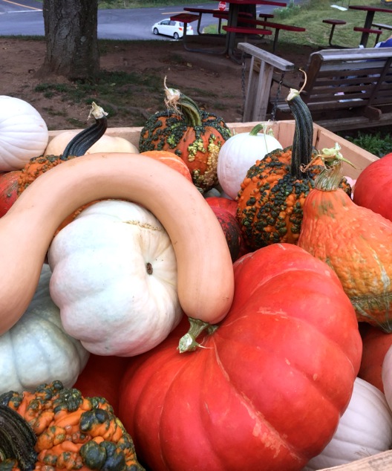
How far back from the lens is the white pumpkin at (x=115, y=278)? I need it in centimeters. 89.8
Depth reading at the pumpkin stem at (x=301, y=134)? I need it in centimeters. 114.5
From where the camera stands, is the green and orange gourd at (x=280, y=186) or the spot at (x=315, y=352) closer? spot at (x=315, y=352)
what depth is the orange pumpkin at (x=170, y=161) at
I need it in centimeters. 126.2
